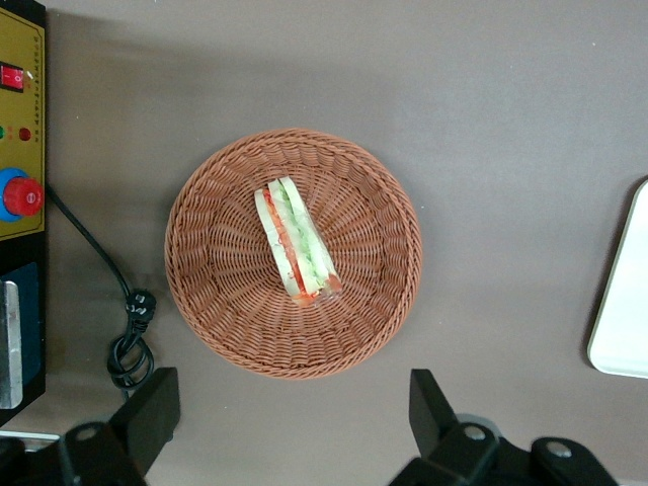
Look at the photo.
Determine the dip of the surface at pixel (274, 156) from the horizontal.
61°.
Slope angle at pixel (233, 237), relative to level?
2°.
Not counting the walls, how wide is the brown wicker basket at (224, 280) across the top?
27 cm.
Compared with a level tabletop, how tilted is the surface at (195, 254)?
59°.
